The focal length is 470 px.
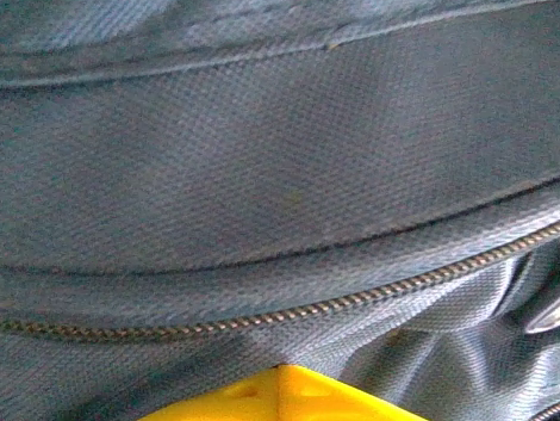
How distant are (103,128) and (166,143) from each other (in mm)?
11

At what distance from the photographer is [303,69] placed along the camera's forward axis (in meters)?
0.087

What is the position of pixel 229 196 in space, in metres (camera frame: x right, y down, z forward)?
(-0.008, -0.002, 0.078)

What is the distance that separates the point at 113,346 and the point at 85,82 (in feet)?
0.148

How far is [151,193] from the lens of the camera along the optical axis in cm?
7.5

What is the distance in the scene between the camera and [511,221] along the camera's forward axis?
8.3 cm

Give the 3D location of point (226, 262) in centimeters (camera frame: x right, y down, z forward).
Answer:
(-0.9, 0.9, 7.6)

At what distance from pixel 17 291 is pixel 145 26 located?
0.158 feet

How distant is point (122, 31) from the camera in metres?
0.079

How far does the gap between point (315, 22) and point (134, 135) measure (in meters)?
0.040

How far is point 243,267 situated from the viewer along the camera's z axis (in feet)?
0.248

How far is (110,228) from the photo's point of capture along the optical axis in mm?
74

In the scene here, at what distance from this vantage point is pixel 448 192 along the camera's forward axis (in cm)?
8.2

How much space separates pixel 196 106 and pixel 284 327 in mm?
41

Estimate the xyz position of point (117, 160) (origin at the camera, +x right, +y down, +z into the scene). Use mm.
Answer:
(-27, -8, 76)

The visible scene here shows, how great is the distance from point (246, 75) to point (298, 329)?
0.151 ft

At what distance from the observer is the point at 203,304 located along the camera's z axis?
0.073 meters

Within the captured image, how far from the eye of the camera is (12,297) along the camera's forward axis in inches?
2.71
